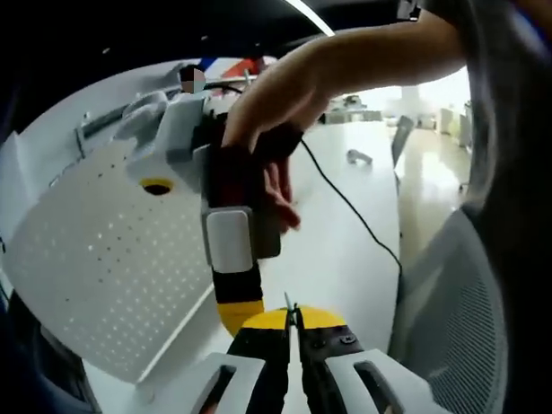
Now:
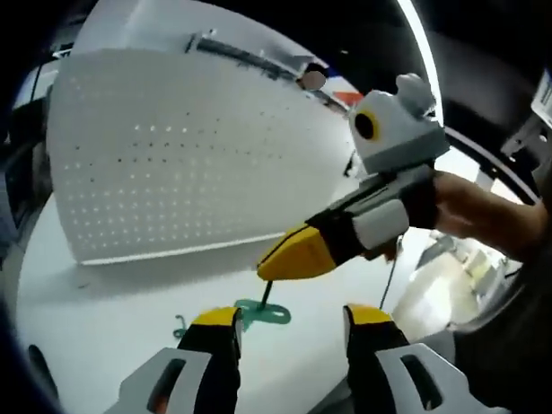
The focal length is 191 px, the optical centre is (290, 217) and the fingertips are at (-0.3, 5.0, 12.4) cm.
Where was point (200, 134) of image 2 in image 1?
[134, 207]
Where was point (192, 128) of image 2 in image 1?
[125, 210]
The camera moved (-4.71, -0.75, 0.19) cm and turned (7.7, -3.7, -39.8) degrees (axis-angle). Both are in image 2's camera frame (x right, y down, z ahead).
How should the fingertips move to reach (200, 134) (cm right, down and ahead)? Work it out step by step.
Match in image 1: (134, 207)
Lens distortion: too large to triangulate
Depth by eye ≈ 25.8 cm
Right of the camera ≈ -14.2 cm
Down from the camera ≈ -13.2 cm
Offset = (right, down, depth) − fingertips = (-14.2, -13.2, 25.8) − (-0.3, 5.0, 12.4) = (-13.9, -18.2, 13.4) cm
Between the fingers? no
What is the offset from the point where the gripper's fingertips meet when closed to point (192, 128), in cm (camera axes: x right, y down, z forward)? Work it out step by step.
Match in image 1: (125, 210)
Lens distortion: too large to triangulate
Depth by eye ≈ 24.4 cm
Right of the camera ≈ -15.1 cm
Down from the camera ≈ -13.7 cm
Offset = (right, down, depth) − fingertips = (-15.1, -13.7, 24.4) − (-0.3, 5.0, 12.4) = (-14.8, -18.7, 12.0) cm
Between the fingers? no
